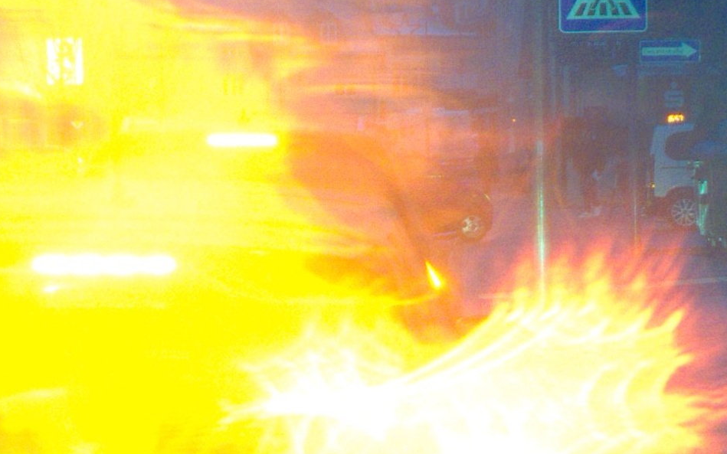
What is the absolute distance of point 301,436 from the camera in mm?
4352

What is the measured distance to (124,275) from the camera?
15.5 ft

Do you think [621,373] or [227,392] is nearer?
[227,392]

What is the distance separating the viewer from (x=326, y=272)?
191 inches

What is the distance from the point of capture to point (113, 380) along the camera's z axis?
4592mm

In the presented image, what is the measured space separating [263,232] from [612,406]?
10524 mm

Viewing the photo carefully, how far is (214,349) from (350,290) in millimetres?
315

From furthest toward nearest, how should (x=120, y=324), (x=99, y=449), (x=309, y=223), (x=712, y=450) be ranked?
1. (x=712, y=450)
2. (x=309, y=223)
3. (x=120, y=324)
4. (x=99, y=449)

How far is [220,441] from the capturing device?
14.3 feet

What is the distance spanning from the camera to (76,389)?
448cm

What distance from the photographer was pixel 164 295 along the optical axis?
15.4ft

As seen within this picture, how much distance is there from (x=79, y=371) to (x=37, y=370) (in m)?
0.08

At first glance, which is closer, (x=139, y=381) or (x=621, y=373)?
(x=139, y=381)

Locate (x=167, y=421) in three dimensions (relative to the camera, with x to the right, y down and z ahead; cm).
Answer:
(-33, 32, 441)

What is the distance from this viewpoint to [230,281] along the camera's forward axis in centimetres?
477

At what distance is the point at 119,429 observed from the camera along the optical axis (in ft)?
14.3

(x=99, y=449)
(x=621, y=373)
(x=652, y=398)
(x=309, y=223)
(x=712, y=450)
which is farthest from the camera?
(x=621, y=373)

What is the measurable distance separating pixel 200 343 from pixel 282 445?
34 cm

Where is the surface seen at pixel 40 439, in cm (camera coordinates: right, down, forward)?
(-53, 35, 431)

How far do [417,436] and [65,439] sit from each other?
0.60 metres

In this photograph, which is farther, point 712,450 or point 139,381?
point 712,450

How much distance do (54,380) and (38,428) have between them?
0.57 feet

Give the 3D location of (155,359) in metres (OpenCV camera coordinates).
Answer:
(-0.37, 0.23, 4.63)
